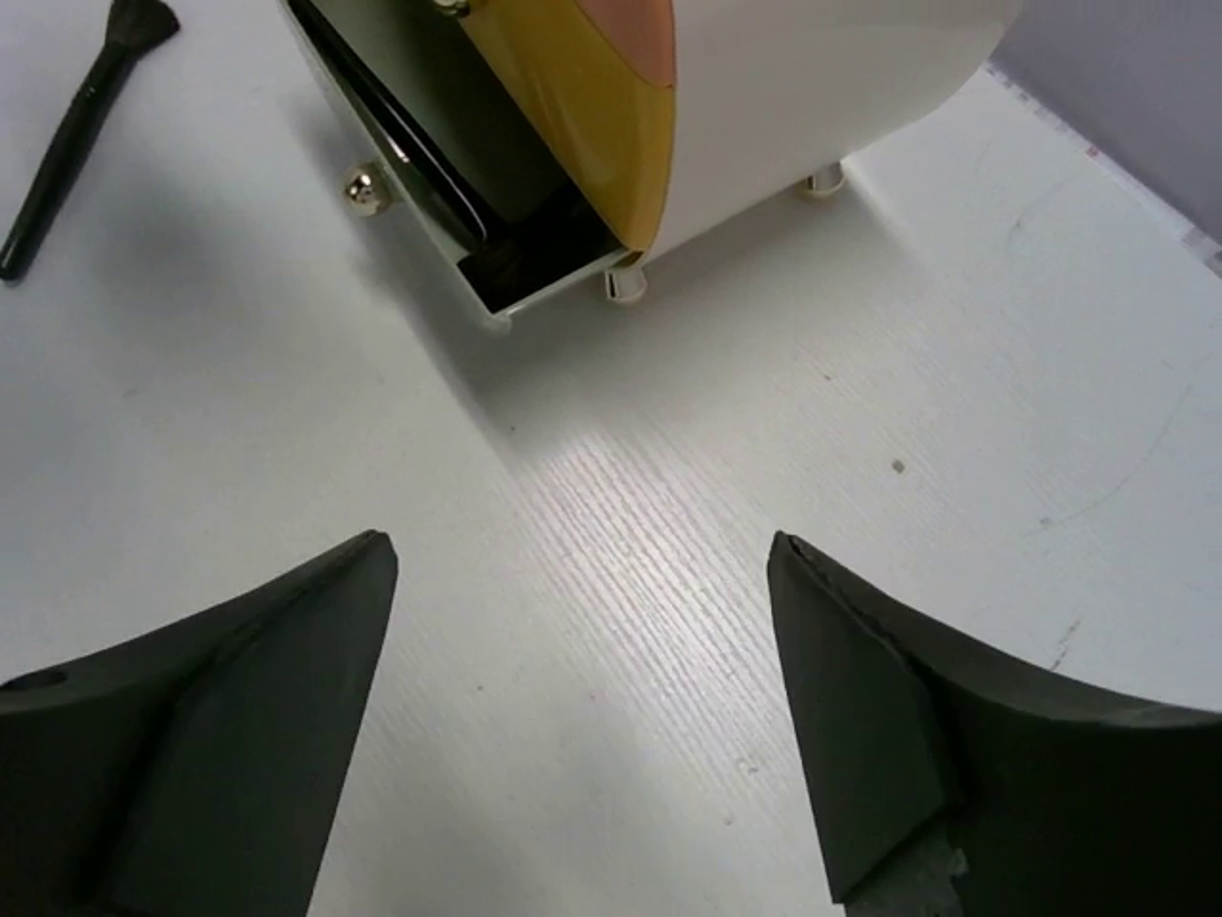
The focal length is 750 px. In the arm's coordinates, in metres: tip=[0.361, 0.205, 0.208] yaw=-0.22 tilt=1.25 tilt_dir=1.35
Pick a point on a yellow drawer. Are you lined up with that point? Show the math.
Yellow drawer: at (604, 123)
Spot straight below the gripper: (588, 662)
Offset right in the image ≈ 0.003 m
Offset up in the image ≈ 0.155 m
Image right, in the arm's axes = (cos(yaw), sin(yaw)) = (cos(-0.22), sin(-0.22)) = (0.976, -0.218)
Image up, in the arm's axes = (-sin(yaw), cos(yaw)) = (0.218, 0.976)
Move = offset right × image right + offset up × image up = 0.003 × (0.976, -0.218) + 0.155 × (0.218, 0.976) = (0.037, 0.151) m
Goal = tip + move = (0.361, 0.205) + (0.037, 0.151) = (0.398, 0.356) m
Length of the move = √(0.037² + 0.151²) = 0.155 m
Lined up (within 0.02 m)? 0.155 ≥ 0.02, so no
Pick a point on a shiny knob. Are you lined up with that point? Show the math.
Shiny knob: at (367, 190)
Spot straight below the gripper: (588, 662)
Offset right in the image ≈ -0.102 m
Offset up in the image ≈ 0.194 m
Image right, in the arm's axes = (cos(yaw), sin(yaw)) = (cos(-0.22), sin(-0.22)) = (0.976, -0.218)
Image up, in the arm's axes = (-sin(yaw), cos(yaw)) = (0.218, 0.976)
Move = offset right × image right + offset up × image up = -0.102 × (0.976, -0.218) + 0.194 × (0.218, 0.976) = (-0.057, 0.212) m
Goal = tip + move = (0.361, 0.205) + (-0.057, 0.212) = (0.304, 0.417) m
Length of the move = √((-0.057)² + 0.212²) = 0.220 m
Lined up (within 0.02 m)? 0.220 ≥ 0.02, so no
